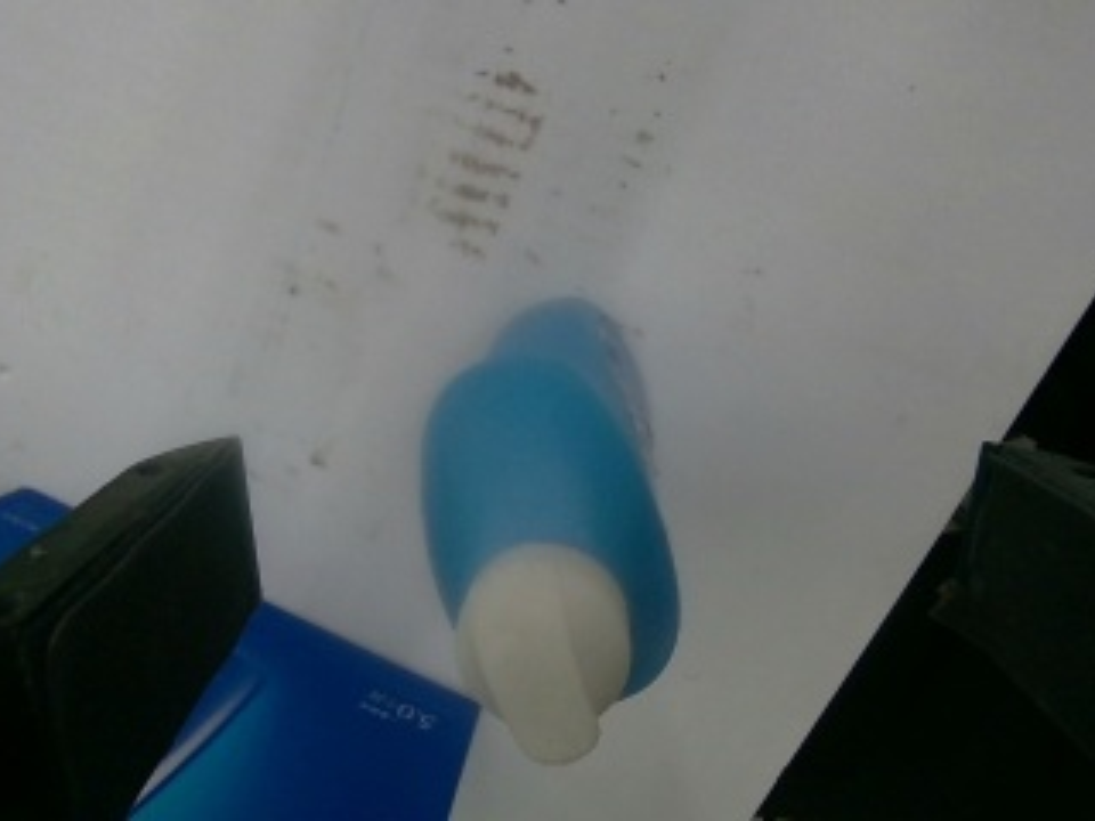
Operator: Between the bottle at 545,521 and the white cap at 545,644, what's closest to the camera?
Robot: It looks like the white cap is nearer.
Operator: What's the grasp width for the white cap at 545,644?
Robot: That'd be about 3 cm.
